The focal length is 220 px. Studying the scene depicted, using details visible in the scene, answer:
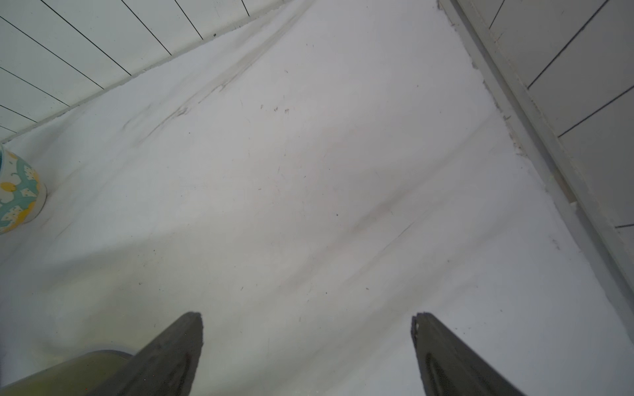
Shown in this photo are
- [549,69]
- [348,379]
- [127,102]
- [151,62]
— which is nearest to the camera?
[348,379]

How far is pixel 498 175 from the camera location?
6.77 inches

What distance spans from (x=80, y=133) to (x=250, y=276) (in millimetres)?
338

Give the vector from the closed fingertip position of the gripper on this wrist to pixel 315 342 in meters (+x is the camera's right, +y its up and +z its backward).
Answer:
(0.006, -0.055, -0.078)

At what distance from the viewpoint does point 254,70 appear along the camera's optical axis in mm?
267

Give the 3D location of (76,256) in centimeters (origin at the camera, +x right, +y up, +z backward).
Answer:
(-27.2, -6.4, -26.1)

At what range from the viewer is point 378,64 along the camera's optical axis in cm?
22.7

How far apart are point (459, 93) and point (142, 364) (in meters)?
0.263

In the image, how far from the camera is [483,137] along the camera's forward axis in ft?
0.598

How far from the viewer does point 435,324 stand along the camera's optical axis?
0.083 meters

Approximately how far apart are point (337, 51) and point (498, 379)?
0.885 feet

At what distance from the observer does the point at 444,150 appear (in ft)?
0.614

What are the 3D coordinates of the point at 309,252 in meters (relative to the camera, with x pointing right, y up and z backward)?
(0.002, -0.044, -0.193)

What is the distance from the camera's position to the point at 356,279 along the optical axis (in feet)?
0.584

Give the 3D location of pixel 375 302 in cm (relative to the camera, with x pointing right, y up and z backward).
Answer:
(5.2, -7.4, -17.0)

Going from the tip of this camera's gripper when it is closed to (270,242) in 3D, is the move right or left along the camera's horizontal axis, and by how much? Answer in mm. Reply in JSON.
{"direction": "left", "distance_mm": 35}

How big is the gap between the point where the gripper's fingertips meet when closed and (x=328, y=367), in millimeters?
100

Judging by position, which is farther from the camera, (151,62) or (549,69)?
(151,62)

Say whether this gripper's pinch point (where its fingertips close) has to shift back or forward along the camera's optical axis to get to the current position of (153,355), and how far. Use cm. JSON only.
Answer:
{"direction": "back", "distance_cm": 2.6}

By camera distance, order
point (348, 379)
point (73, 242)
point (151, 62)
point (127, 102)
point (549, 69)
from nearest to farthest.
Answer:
point (348, 379)
point (549, 69)
point (73, 242)
point (127, 102)
point (151, 62)

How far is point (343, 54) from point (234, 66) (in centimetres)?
13.5

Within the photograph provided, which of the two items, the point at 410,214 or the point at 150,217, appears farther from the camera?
the point at 150,217

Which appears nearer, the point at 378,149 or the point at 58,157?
the point at 378,149

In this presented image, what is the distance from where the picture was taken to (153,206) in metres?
0.251

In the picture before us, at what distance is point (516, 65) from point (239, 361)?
35.9 centimetres

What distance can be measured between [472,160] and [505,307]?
0.102m

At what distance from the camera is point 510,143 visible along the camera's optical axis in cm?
17.6
